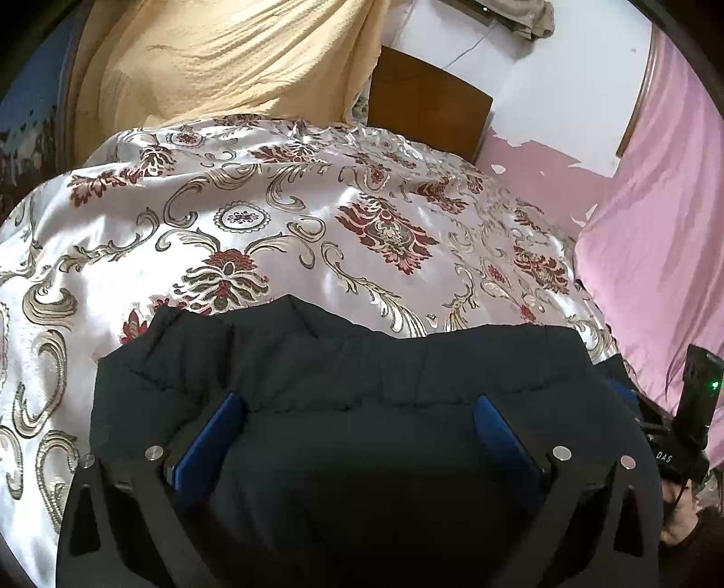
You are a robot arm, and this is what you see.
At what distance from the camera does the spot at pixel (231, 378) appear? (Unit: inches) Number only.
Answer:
4.8
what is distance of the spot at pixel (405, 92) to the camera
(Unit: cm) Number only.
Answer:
103.8
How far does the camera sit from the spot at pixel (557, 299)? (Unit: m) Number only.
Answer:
0.440
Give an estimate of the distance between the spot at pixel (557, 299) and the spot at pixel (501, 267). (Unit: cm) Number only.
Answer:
14.4
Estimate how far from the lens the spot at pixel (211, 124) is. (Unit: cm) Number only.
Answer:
44.5
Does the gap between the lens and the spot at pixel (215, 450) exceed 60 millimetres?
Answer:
yes
